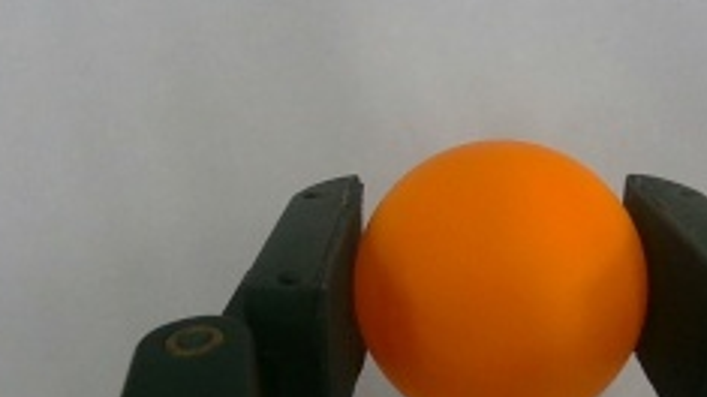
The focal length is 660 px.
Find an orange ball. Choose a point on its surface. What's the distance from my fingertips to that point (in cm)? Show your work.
Where the fingertips would meet: at (498, 293), depth ≈ 11.2 cm
Orange ball: at (497, 260), depth ≈ 8.7 cm
Forward = object depth - fingertip depth = 8.7 - 11.2 = -2.5 cm
Right of the fingertips ≈ -0.2 cm
Down from the fingertips ≈ -0.6 cm
Total distance = √(forward² + right² + down²) = √((-2.5)² + (-0.2)² + (-0.6)²) = 2.6 cm
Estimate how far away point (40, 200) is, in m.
0.149
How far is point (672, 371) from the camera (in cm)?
8.8
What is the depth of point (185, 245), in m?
0.147
